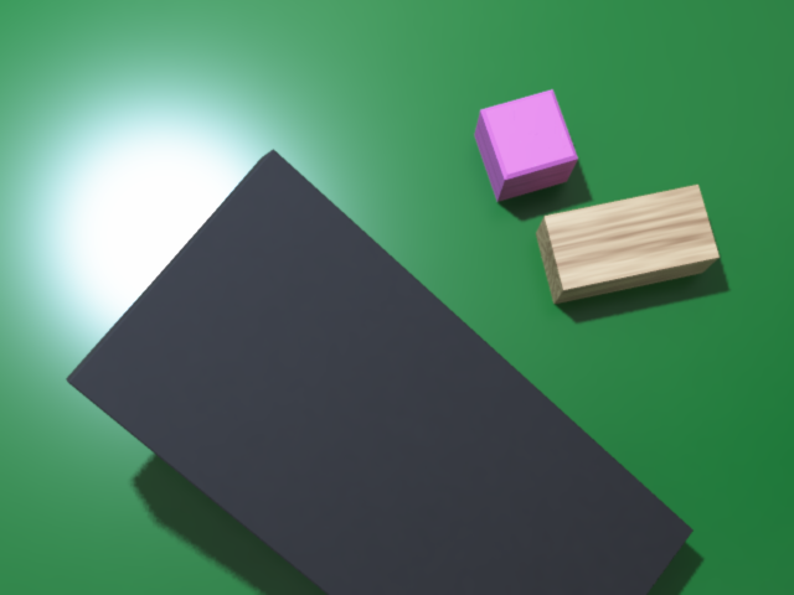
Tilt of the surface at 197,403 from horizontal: 19 deg
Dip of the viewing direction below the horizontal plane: 77 deg
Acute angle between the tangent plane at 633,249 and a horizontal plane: 0 deg
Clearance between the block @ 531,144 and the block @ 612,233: 0.018m
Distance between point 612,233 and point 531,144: 0.048m
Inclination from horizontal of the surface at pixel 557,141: 0 deg
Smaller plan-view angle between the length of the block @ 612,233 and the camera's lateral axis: 13 deg
